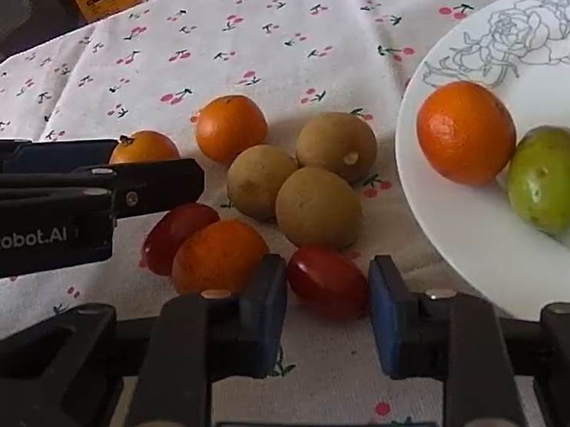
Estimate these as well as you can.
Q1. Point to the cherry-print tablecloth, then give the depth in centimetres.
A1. (256, 51), 30.8 centimetres

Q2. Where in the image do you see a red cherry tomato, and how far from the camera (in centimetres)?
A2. (328, 283), 15.8 centimetres

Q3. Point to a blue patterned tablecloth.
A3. I can't answer that: there isn't a blue patterned tablecloth in the photo.

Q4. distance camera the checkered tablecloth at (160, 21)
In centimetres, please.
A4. This image doesn't seem to have a checkered tablecloth in it.

